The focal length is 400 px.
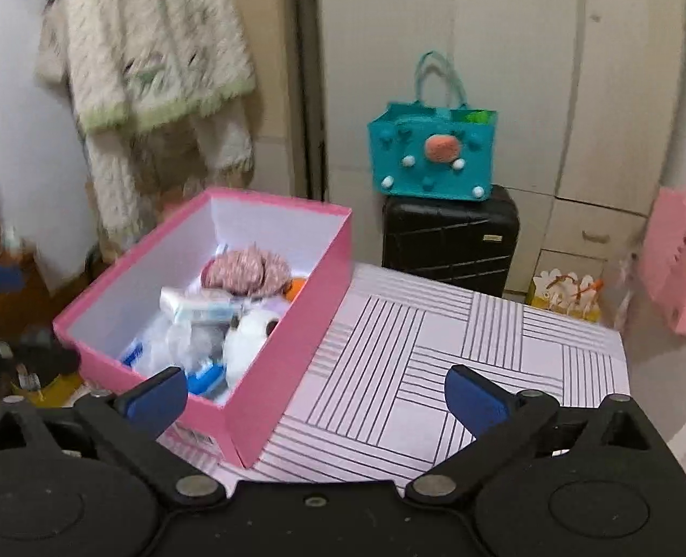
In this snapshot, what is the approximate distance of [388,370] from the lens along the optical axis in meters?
0.419

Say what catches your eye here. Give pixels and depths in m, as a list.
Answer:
- black suitcase (450,241): 0.994 m
- box (289,332): 0.342 m

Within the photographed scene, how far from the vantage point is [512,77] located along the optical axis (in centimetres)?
90.3

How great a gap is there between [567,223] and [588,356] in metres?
0.837

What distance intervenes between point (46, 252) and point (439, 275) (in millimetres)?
1441

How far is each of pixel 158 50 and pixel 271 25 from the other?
40.3 centimetres

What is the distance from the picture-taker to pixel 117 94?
2.501 ft

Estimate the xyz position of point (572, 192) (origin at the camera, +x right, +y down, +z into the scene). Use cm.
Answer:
(69.0, -25.6, 104.5)

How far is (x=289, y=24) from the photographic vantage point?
1.087 metres

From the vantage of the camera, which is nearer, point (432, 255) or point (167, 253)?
point (167, 253)

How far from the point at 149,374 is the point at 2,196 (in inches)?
48.80

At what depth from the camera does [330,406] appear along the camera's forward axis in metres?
0.381

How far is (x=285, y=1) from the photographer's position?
103.3 centimetres

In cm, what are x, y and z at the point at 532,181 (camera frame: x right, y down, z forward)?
(56.1, -28.3, 106.4)

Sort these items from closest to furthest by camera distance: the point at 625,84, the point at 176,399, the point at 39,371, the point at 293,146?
the point at 176,399, the point at 39,371, the point at 625,84, the point at 293,146

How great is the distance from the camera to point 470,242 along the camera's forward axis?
3.235 ft

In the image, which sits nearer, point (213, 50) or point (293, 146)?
point (213, 50)

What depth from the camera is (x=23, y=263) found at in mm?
869
